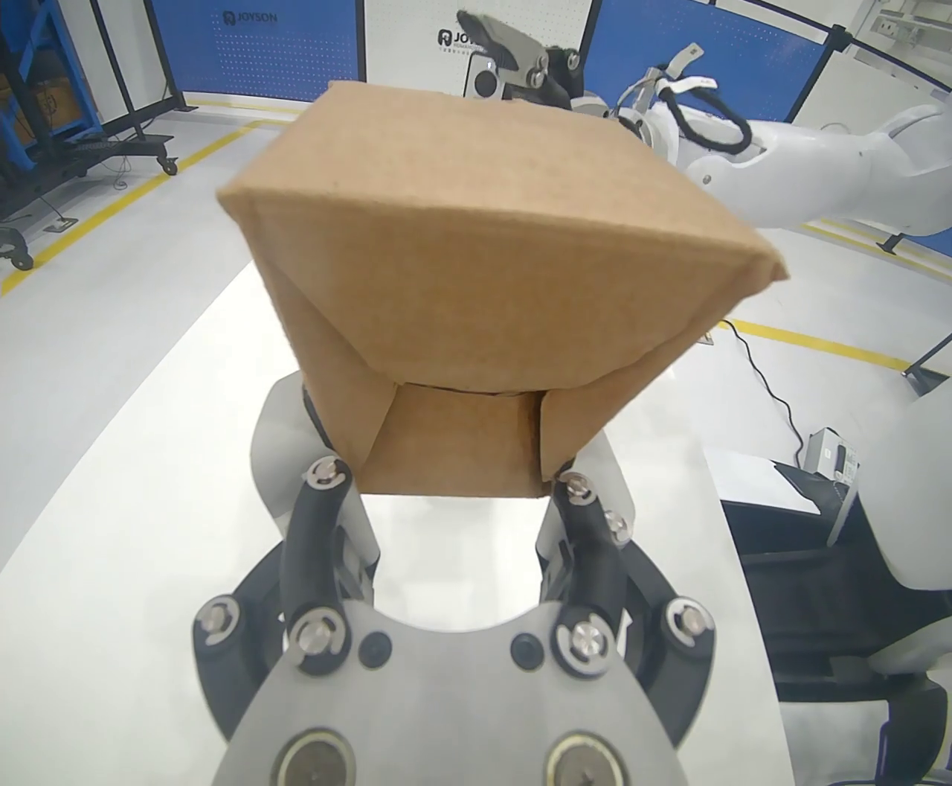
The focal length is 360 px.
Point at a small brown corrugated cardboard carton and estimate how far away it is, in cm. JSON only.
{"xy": [477, 277], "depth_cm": 5.3}
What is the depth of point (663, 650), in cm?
6.7
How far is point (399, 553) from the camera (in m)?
0.281
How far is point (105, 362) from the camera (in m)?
1.064
